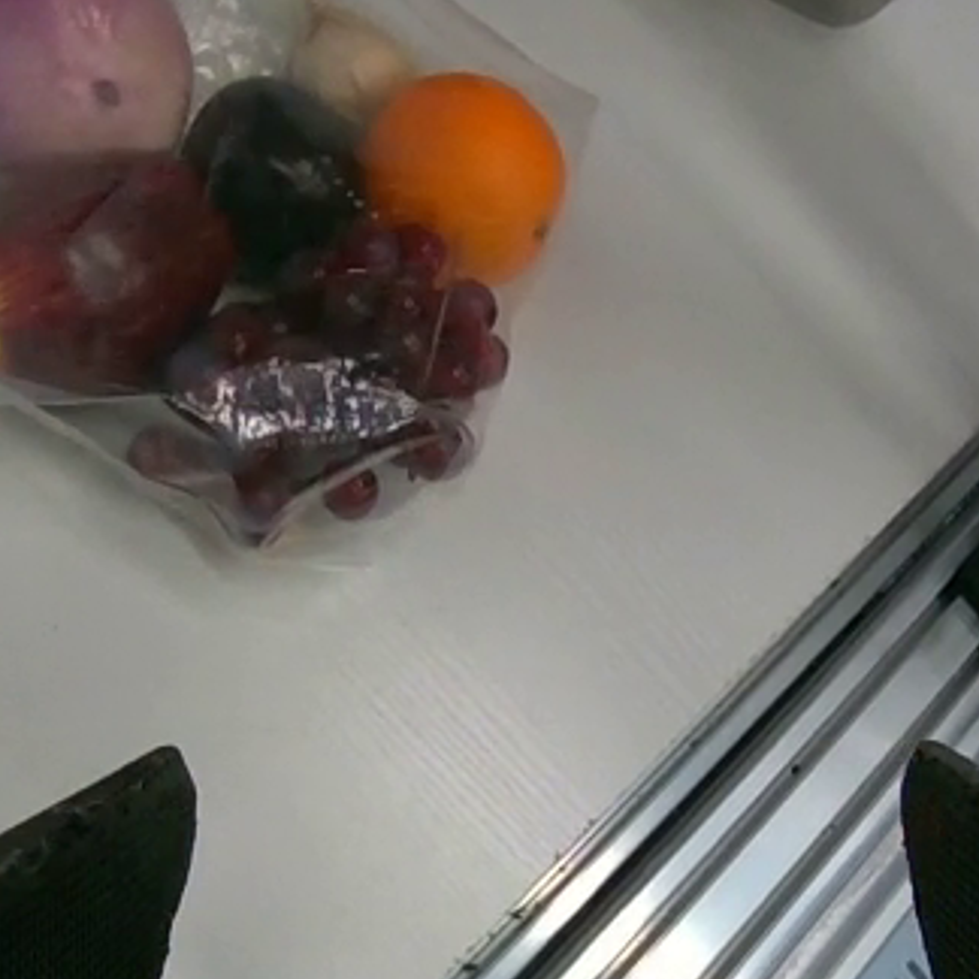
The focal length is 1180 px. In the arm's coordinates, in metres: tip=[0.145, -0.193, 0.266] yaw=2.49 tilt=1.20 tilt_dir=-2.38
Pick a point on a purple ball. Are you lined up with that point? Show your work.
Purple ball: pixel (67, 52)
Where the gripper would land if lowered vertically: (248, 894)
Offset right in the picture: about -0.081 m
Offset up in the picture: about 0.250 m
Picture right, in the arm's axes = (cos(yaw), sin(yaw)) = (cos(2.49), sin(2.49)) = (-0.795, 0.606)
Picture up, in the arm's axes = (-sin(yaw), cos(yaw)) = (-0.606, -0.795)
Move = offset right * picture right + offset up * picture up = -0.081 * (-0.795, 0.606) + 0.250 * (-0.606, -0.795) = (-0.087, -0.248) m
Goal = tip + move = (0.145, -0.193) + (-0.087, -0.248) = (0.058, -0.441) m
Distance to move = sqrt((-0.087)^2 + (-0.248)^2) = 0.263 m
Lined up (within 0.02 m)? 0.263 >= 0.02, so no
